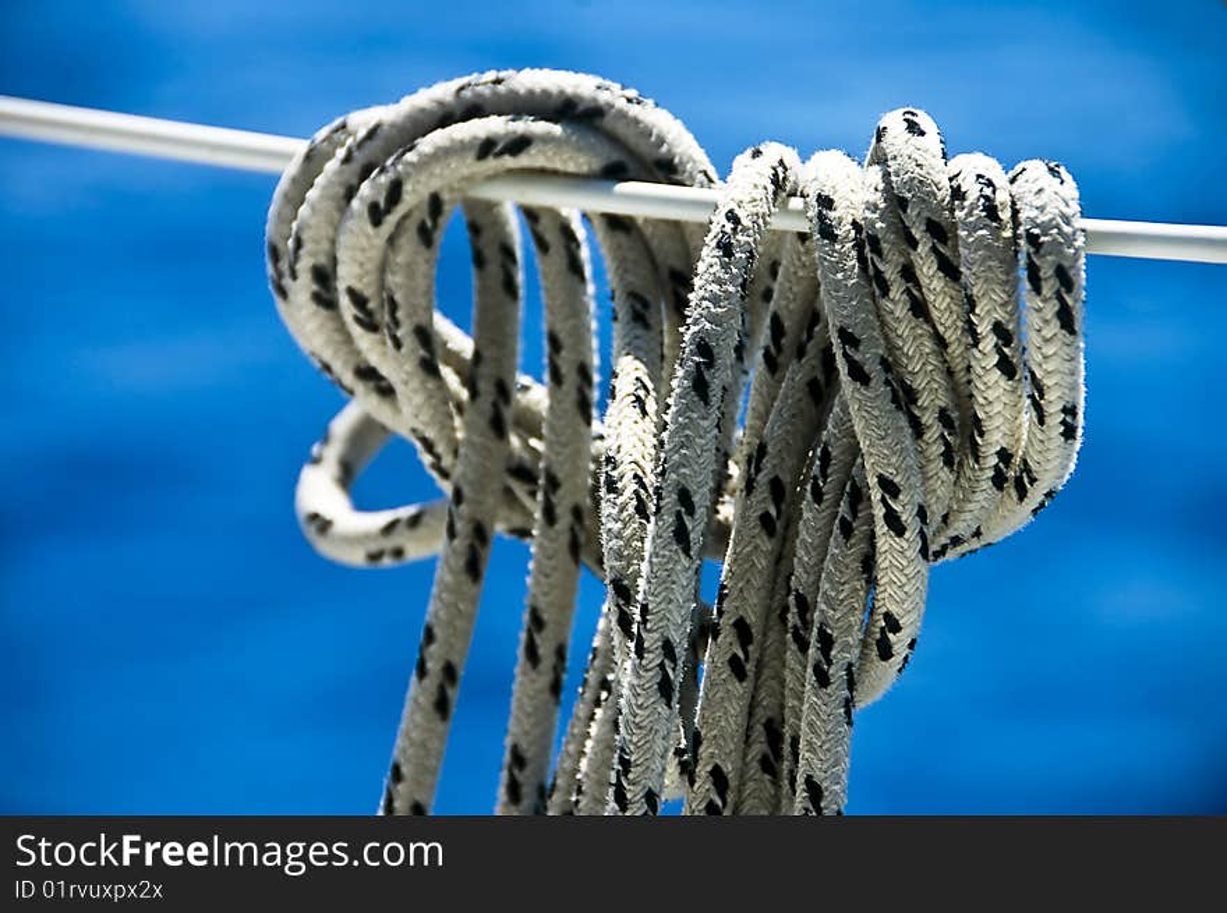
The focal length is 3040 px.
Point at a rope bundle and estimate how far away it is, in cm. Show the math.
Position in the image: (669, 449)
Edge pixels: (296, 338), (1060, 482)
Apparent size = sqrt((1060 - 296)**2 + (482 - 338)**2) = 777 px
True size ~ 17.5 cm
Depth = focal length * true size / apparent size = 3040 * 17.5 / 777 = 68.5 cm
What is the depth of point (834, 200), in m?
0.659
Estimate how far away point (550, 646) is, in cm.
76.1
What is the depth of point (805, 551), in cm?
67.3
